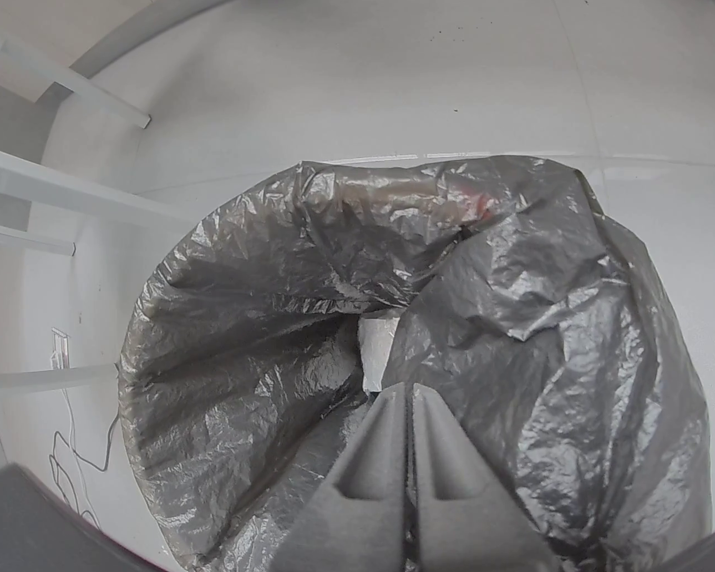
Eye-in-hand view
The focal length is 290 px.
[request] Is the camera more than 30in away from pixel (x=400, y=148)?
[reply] No.
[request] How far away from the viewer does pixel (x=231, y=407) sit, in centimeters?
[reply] Somewhere near 18.2cm.
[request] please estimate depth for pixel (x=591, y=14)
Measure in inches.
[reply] 9.1in or so.
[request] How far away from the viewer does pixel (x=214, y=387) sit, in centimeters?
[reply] The camera is 17.2cm from pixel (x=214, y=387).
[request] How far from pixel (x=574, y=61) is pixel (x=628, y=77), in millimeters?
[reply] Around 90mm.
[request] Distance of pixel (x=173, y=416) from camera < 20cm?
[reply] Yes.
